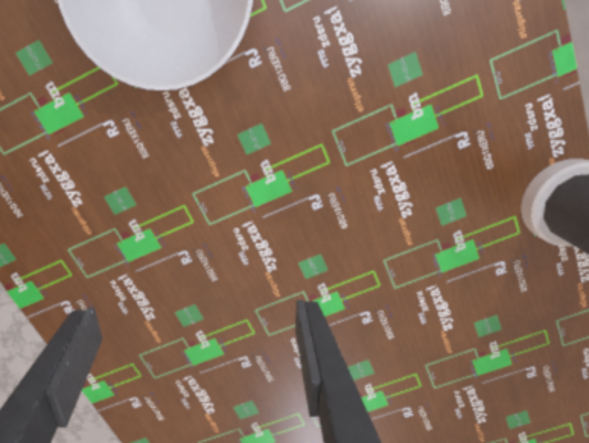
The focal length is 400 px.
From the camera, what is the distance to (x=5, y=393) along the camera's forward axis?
1.473 metres

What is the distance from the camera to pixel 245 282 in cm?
46.2

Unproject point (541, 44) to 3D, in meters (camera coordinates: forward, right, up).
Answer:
(0.395, 0.226, 0.166)

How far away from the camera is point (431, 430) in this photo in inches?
22.30

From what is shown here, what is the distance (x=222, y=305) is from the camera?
471mm

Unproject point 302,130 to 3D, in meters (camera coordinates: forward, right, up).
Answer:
(0.404, 0.004, 0.093)

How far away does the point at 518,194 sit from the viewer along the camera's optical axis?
449 mm

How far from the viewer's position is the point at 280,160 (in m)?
0.413

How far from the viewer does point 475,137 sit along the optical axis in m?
0.423

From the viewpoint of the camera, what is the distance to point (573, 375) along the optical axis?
54.7cm

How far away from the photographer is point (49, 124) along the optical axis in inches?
14.87
